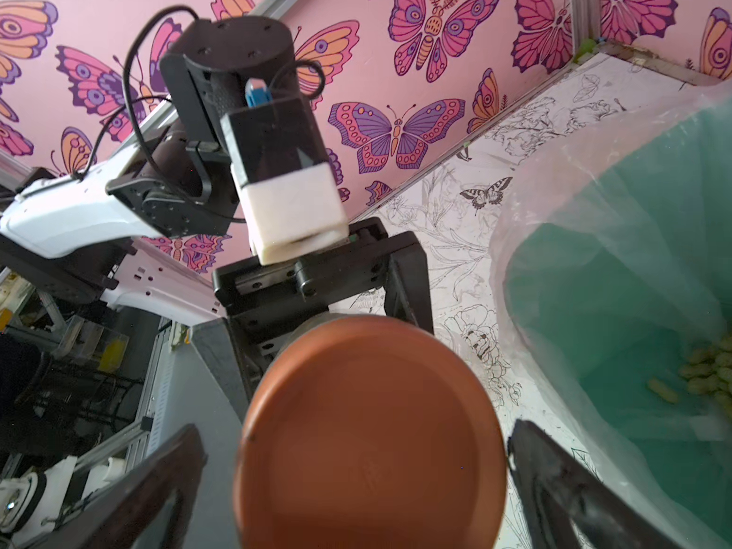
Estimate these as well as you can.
Query: Is my hand nearer to the teal bin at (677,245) or to the brown lid?
Result: brown lid
